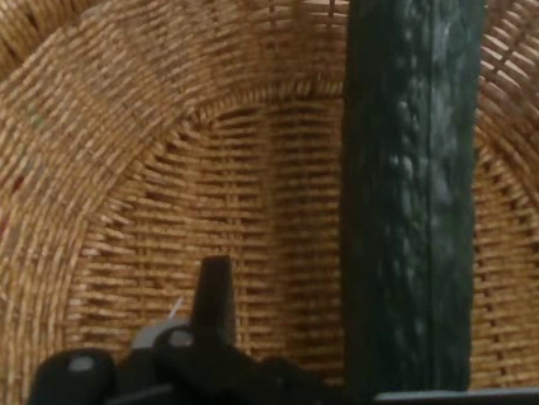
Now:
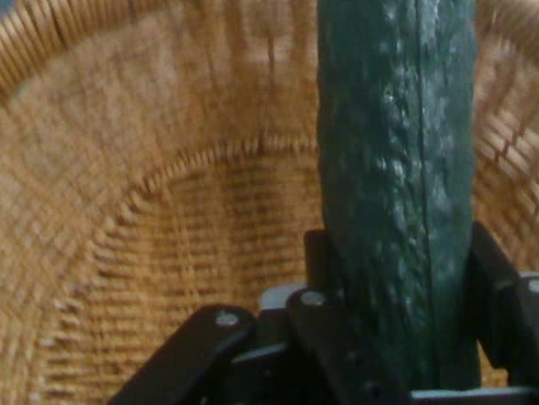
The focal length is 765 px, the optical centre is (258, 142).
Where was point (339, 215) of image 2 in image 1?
moved
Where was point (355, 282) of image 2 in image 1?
moved
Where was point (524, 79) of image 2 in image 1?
out of view
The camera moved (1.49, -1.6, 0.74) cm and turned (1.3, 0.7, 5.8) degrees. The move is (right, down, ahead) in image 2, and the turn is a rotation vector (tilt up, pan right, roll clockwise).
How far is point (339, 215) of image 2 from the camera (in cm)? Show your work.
Match in image 1: it moved, so can't triangulate
Depth by eye ≈ 15.5 cm
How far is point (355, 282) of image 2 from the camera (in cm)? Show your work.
Match in image 1: it moved, so can't triangulate
Depth by eye ≈ 15.3 cm
